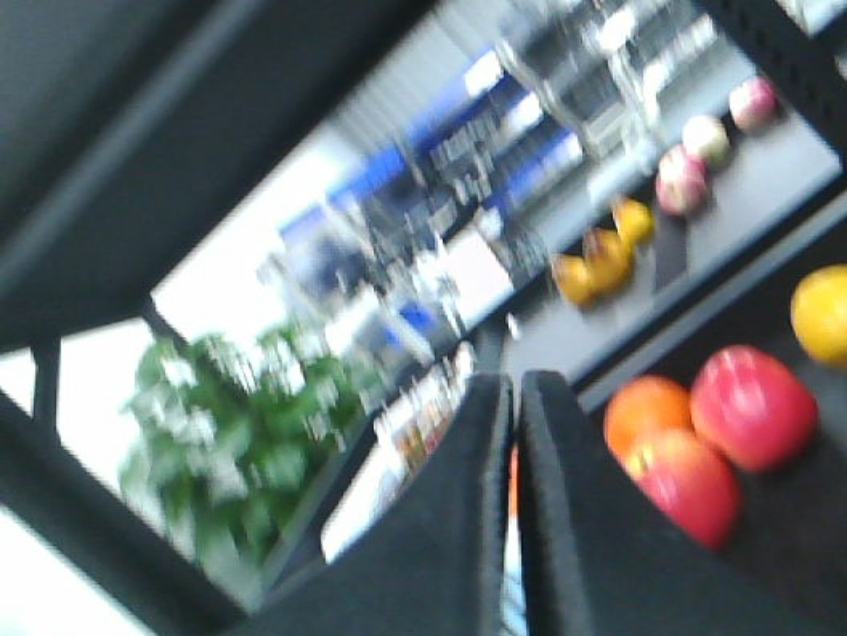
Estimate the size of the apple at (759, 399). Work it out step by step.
Real span: about 7.8 cm
Edge pixels: (721, 448), (785, 366)
Span in the image = sqrt((785 - 721)^2 + (448 - 366)^2) = 104 px
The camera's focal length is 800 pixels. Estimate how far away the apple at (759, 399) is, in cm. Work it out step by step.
Distance from the camera = focal length * real span / span in the image = 800 * 7.8 / 104 = 60.0 cm
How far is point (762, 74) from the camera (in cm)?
79.6
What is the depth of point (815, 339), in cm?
64.5
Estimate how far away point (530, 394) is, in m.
0.113
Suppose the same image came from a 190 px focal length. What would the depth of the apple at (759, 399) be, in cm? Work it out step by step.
Distance from the camera = focal length * real span / span in the image = 190 * 7.8 / 104 = 14.2 cm
